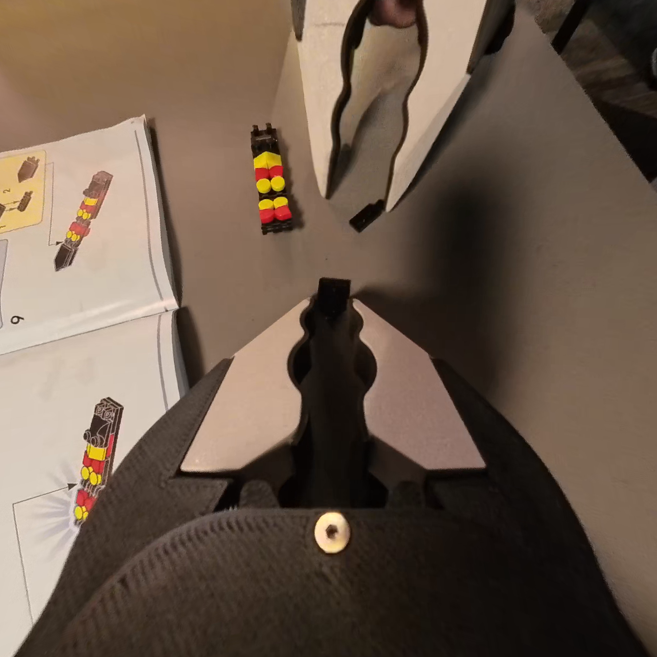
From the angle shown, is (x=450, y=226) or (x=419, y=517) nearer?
(x=419, y=517)

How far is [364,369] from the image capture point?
10.6 cm

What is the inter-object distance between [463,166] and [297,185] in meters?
0.10

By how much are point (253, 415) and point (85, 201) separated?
0.598ft

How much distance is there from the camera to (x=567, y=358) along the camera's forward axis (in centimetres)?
14.3

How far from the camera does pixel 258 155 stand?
0.17 meters

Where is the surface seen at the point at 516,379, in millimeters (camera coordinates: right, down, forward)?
(92, 25, 141)

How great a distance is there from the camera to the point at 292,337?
0.10 metres

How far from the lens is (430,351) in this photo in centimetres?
14.6

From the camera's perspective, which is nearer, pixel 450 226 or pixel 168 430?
pixel 168 430

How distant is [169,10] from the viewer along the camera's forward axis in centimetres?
22.9

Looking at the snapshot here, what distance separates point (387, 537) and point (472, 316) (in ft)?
0.42

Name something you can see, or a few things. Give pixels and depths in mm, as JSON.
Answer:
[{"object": "open instruction booklet", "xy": [73, 248], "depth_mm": 161}, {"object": "grey-brown table", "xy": [497, 305], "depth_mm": 153}]

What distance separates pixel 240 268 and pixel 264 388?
0.10 m

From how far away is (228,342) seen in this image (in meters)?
0.15

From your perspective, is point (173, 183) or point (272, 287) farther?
point (173, 183)

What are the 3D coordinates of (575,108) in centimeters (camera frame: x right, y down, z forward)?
(16.1, -14.3, 18.9)

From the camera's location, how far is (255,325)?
15.3 cm
